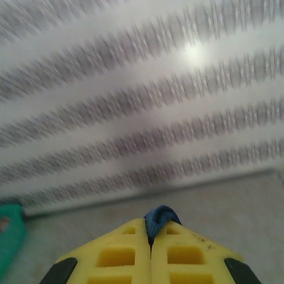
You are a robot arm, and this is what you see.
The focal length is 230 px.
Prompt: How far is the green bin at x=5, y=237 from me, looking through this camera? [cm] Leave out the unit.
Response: 73.5

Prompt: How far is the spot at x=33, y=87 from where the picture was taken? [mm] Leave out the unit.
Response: 634

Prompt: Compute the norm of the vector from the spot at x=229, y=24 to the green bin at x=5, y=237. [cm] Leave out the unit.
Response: 86.9

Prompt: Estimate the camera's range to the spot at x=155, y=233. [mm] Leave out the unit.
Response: 76

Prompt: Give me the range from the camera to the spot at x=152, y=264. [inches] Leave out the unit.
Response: 2.4

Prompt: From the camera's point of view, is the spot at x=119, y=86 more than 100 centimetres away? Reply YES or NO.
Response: NO

